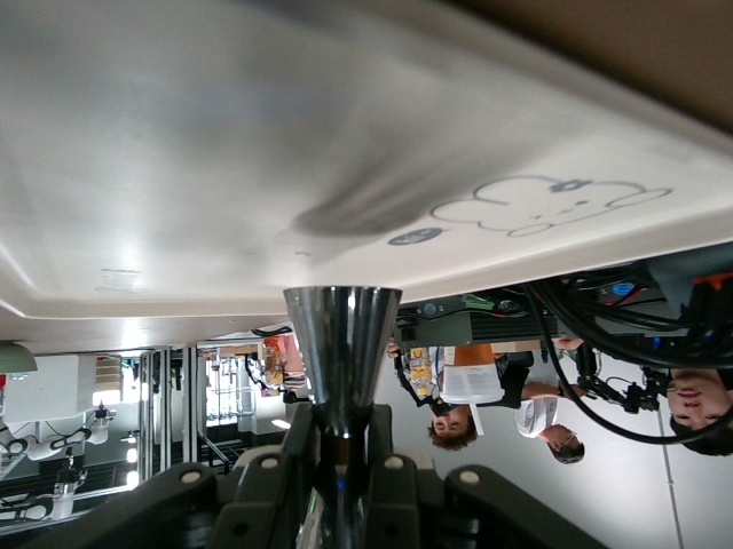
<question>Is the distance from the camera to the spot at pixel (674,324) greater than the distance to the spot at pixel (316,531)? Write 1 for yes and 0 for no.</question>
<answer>1</answer>
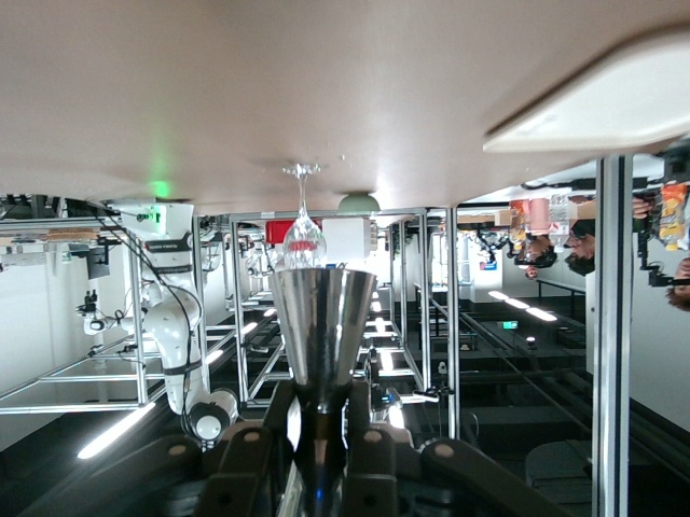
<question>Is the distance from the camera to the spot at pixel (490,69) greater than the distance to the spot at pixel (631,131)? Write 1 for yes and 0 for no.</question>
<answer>0</answer>
